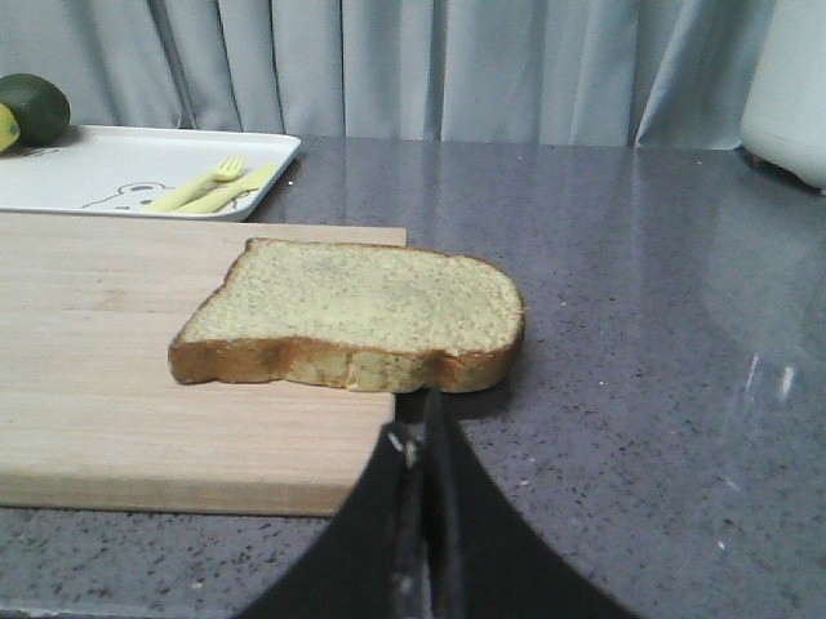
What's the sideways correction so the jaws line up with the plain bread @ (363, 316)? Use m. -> left: 0.024
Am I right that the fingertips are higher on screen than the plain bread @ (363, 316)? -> nope
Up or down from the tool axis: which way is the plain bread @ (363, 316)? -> down
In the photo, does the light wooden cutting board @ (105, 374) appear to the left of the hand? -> yep
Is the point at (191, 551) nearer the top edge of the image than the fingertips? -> nope
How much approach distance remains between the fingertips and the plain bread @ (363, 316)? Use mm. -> 157
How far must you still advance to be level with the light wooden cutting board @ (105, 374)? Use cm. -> 13.1
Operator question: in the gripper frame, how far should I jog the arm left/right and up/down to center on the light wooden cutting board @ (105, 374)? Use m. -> left: 0.126, then down: 0.050
